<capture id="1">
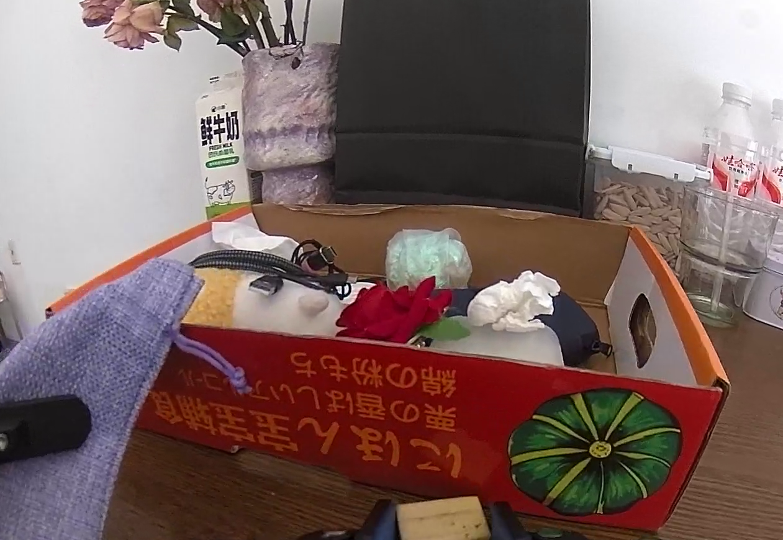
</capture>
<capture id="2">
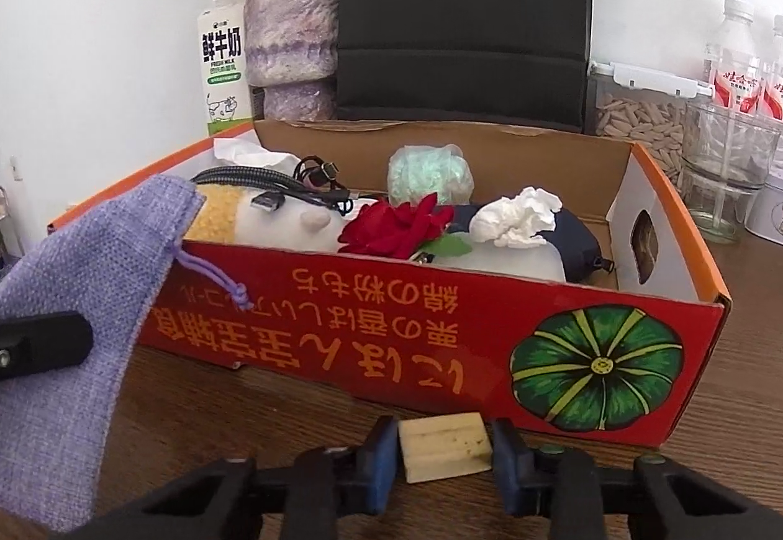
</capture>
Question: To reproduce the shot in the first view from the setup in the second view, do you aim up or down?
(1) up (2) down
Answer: (1)

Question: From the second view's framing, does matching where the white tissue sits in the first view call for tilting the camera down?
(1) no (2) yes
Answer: (1)

